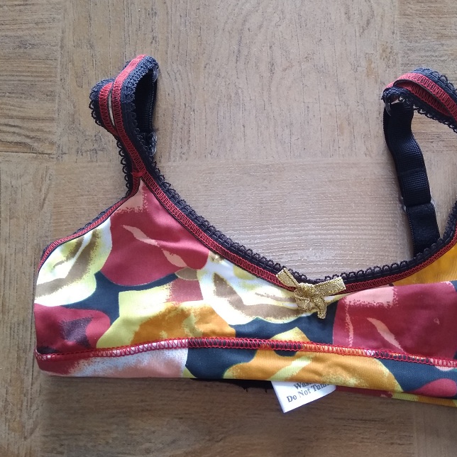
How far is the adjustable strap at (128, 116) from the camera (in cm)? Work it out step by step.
Endpoints: (135, 58), (129, 194)
Actual span: about 8.2 cm
Span in pixels = sqrt((135 - 129)^2 + (194 - 58)^2) = 136 px
Focal length: about 550 px
Depth = focal length * actual span / span in pixels = 550 * 8.2 / 136 = 33.2 cm
